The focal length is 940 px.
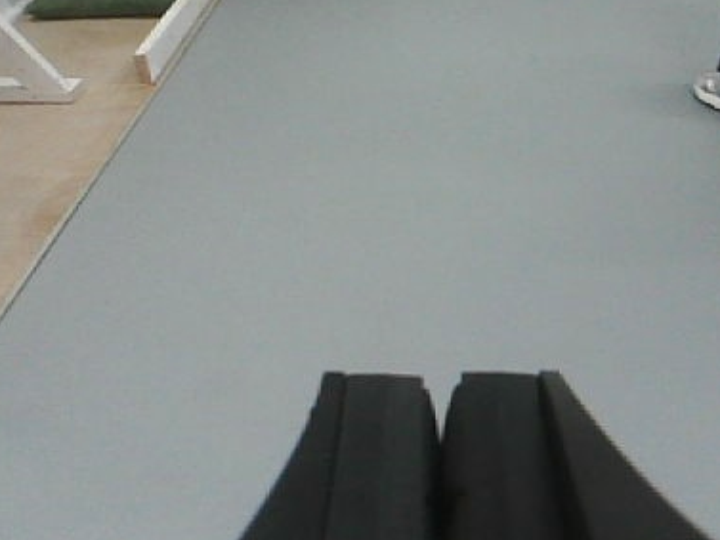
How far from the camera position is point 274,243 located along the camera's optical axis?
1795 millimetres

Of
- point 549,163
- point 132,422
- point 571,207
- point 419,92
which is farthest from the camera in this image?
point 419,92

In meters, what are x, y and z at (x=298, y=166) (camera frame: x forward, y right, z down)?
(2.025, -0.131, -0.221)

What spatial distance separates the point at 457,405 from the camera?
135 mm

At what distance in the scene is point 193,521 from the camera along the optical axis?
1.281m

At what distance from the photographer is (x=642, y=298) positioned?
158.1cm

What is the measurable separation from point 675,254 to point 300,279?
676 mm

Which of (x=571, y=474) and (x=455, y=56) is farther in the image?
(x=455, y=56)

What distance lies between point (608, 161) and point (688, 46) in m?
0.689

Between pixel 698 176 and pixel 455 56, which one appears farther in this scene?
pixel 455 56

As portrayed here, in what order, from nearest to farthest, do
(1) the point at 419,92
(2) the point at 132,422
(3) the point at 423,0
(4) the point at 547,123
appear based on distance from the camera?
(2) the point at 132,422
(4) the point at 547,123
(1) the point at 419,92
(3) the point at 423,0

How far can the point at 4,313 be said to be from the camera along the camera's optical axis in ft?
5.479

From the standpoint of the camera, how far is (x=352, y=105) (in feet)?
7.412

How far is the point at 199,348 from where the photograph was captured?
5.118ft

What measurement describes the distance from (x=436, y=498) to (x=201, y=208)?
72.33 inches

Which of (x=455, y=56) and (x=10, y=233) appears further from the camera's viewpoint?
(x=455, y=56)

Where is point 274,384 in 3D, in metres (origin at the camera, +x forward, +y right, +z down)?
(1.481, -0.129, 0.173)

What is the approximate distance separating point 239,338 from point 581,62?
4.256ft

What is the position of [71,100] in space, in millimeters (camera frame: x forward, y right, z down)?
(2319, -689, -412)

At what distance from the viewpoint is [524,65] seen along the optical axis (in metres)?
2.388

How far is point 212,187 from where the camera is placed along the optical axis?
1.973 m

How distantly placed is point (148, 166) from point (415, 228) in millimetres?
632

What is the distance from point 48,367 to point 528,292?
30.81 inches
